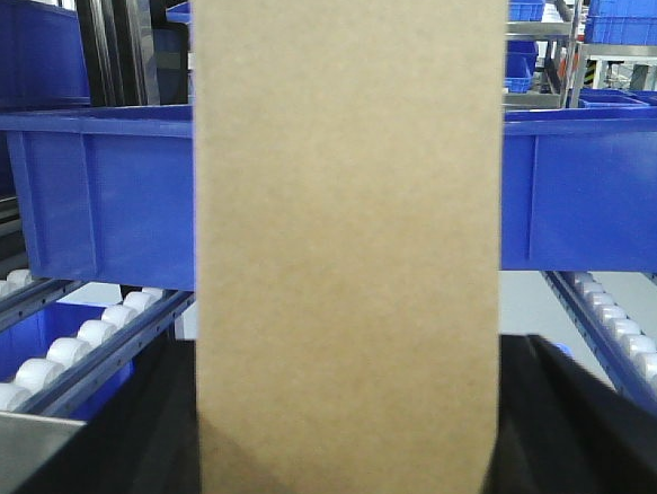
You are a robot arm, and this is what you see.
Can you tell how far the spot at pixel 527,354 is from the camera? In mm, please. 99 millimeters
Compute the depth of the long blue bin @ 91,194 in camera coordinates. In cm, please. 56.1 centimeters
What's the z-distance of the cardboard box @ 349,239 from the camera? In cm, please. 8.1 centimeters
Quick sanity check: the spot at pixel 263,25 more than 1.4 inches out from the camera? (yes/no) yes
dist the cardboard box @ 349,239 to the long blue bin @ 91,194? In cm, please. 53.8 centimeters
